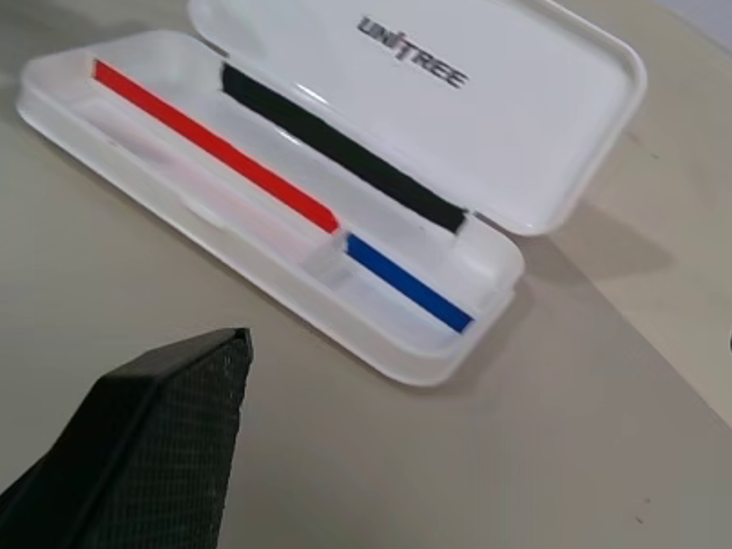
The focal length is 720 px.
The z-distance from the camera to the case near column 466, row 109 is 298 millimeters.
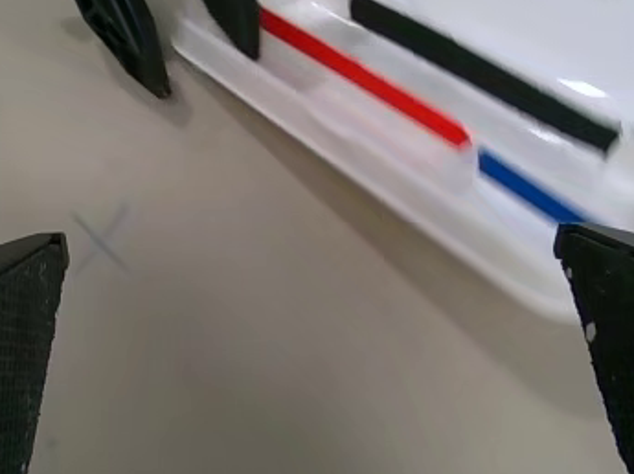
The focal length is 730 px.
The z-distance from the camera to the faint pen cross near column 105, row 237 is 219 millimeters.
